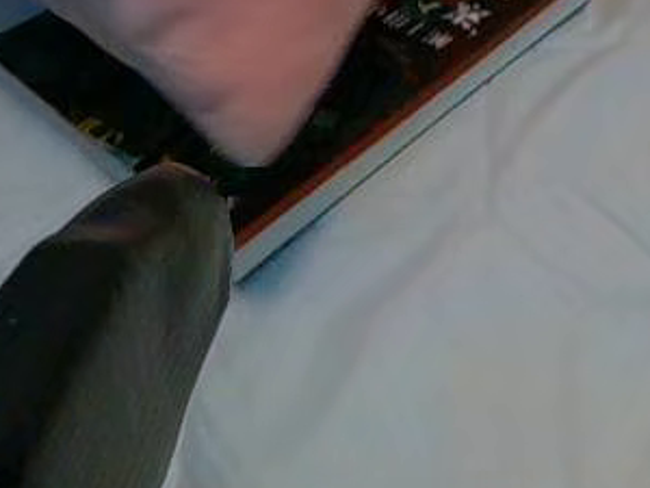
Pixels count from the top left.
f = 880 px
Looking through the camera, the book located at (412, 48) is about 12.9 in away.
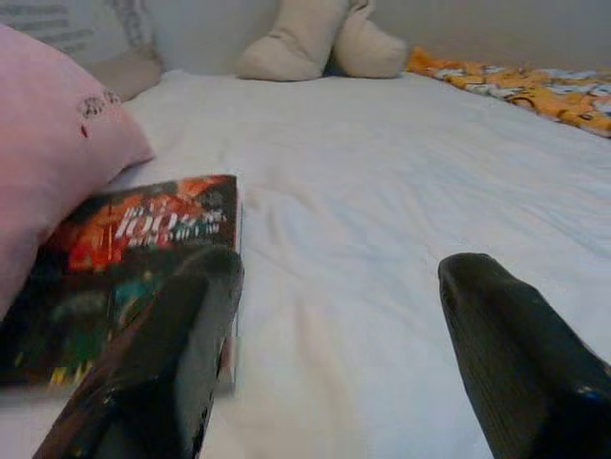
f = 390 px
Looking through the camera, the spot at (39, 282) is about 9.7 in away.
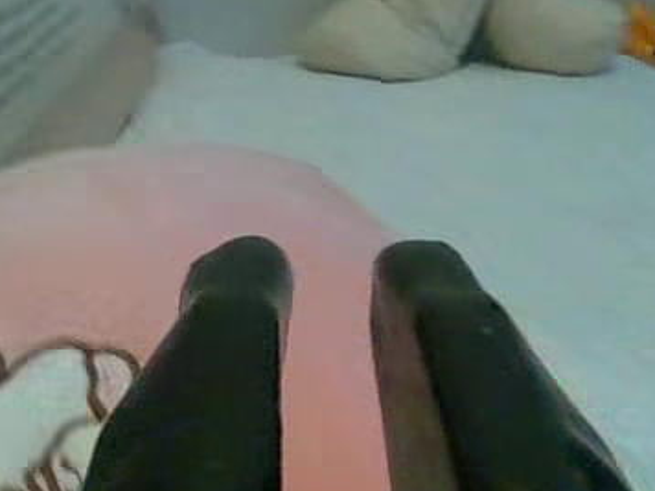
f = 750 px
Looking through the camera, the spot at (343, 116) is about 35.8 in away.
